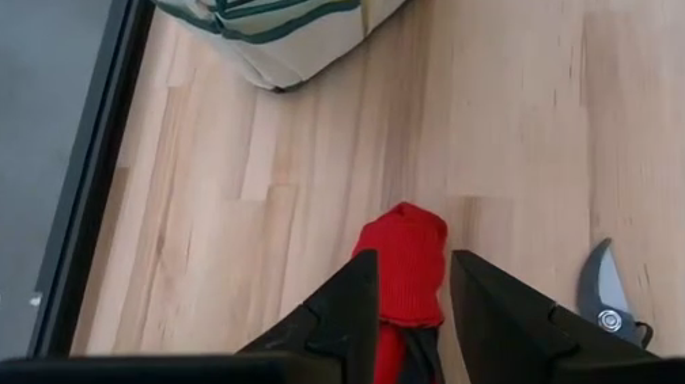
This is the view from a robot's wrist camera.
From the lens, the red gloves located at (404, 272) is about 24.5 cm away.
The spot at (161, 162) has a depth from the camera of 39.0 cm.
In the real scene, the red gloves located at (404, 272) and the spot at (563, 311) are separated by 17.8 cm, point to point.
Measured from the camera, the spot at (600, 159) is 27.5 cm away.
